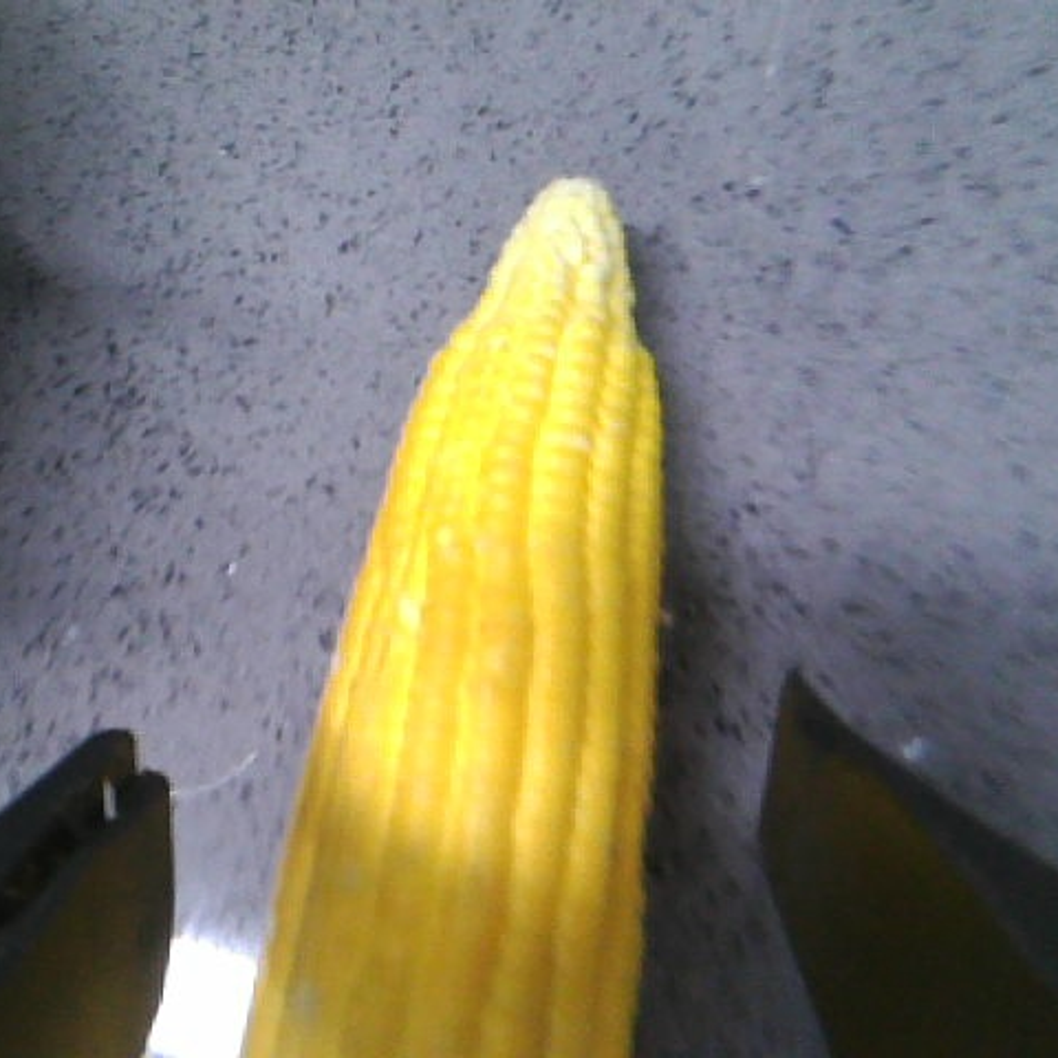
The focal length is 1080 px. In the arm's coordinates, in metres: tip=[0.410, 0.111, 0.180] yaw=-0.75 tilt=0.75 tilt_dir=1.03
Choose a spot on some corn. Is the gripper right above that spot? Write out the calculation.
Corn: at (503, 662)
Going straight down, the gripper lands at: (500, 820)
Error right in the picture ≈ 0.001 m
Error up in the picture ≈ 0.020 m
Picture right, in the arm's axes = (cos(yaw), sin(yaw)) = (cos(-0.75), sin(-0.75)) = (0.732, -0.682)
Picture up, in the arm's axes = (-sin(yaw), cos(yaw)) = (0.682, 0.732)
Move = error right × picture right + error up × picture up = 0.001 × (0.732, -0.682) + 0.020 × (0.682, 0.732) = (0.014, 0.014) m
New position = tip + move = (0.410, 0.111) + (0.014, 0.014) = (0.424, 0.125) m
Distance to move = √(0.014² + 0.014²) = 0.01980 m
Lined up (within 0.02 m)? 0.01980 < 0.02, so yes
